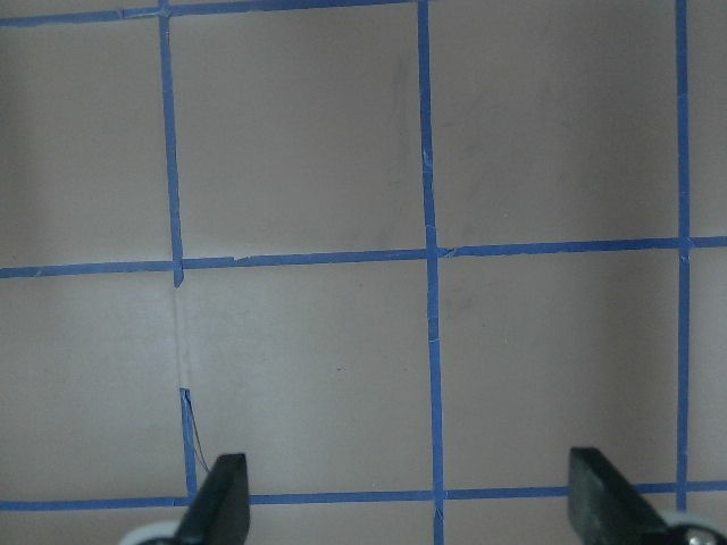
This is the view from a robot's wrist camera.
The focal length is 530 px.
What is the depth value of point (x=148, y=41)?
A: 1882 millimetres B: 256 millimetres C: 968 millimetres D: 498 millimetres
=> D
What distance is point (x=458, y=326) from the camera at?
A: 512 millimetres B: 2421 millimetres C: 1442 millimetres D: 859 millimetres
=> A
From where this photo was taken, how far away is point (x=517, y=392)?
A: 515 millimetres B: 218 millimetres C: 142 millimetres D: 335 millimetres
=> A
